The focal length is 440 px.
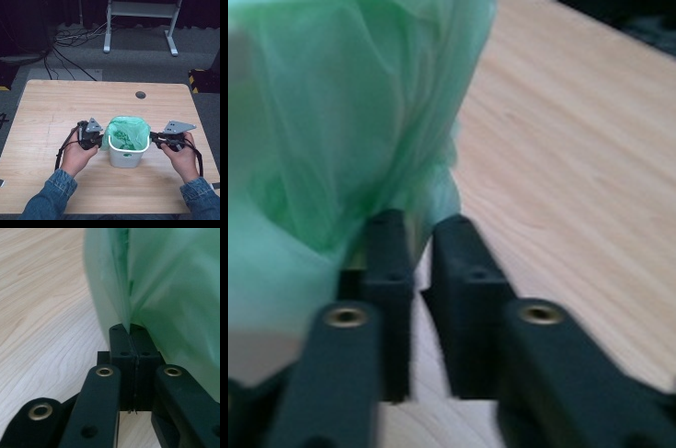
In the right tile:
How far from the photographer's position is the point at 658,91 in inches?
14.51

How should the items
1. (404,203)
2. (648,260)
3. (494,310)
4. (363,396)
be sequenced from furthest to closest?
1. (648,260)
2. (404,203)
3. (494,310)
4. (363,396)

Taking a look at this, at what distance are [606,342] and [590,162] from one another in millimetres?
127

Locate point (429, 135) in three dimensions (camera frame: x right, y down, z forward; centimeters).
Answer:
(-0.5, -2.1, 10.2)

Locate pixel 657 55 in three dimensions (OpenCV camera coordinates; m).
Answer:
(0.174, -0.146, 0.407)

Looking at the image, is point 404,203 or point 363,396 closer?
point 363,396

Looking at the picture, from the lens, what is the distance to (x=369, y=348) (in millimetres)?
62

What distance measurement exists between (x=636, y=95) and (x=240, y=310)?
350mm

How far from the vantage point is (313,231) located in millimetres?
92

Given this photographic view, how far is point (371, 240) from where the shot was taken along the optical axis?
89 millimetres

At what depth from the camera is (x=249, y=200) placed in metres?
0.09

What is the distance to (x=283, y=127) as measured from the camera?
7.9 centimetres

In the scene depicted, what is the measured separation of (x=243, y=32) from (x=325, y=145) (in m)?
0.03

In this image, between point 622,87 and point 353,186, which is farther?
point 622,87

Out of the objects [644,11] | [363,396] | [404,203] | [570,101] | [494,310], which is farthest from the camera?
[644,11]

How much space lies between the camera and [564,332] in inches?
2.73

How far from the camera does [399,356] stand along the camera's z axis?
7.6cm

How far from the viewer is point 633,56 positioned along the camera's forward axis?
400mm

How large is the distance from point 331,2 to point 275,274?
2.11 inches

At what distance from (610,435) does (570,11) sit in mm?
461

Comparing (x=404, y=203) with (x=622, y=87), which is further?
(x=622, y=87)

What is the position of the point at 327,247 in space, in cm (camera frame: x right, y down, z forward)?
(-2.8, 0.5, 9.4)

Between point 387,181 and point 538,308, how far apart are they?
1.79 inches
